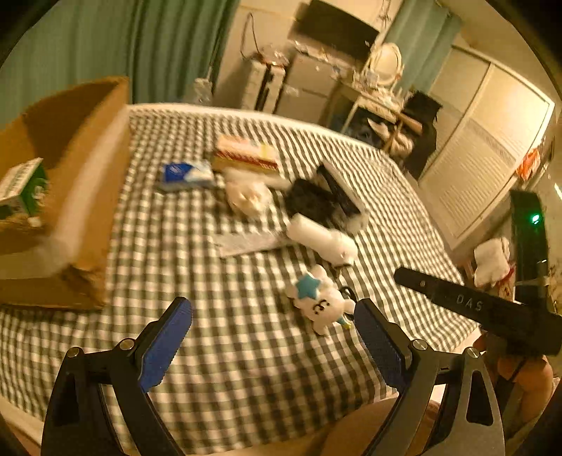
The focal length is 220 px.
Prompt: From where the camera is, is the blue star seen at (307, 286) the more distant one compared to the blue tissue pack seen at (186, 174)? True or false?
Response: False.

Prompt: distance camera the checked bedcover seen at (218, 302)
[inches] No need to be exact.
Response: 8 in.

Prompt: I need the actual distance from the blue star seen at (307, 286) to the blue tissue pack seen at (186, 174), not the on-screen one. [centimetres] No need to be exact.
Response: 22 cm.

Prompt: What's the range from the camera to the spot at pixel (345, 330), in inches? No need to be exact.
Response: 9 in.

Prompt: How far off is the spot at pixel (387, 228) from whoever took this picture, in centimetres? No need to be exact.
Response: 37 cm.

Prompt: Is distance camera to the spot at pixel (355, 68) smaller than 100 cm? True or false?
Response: False.

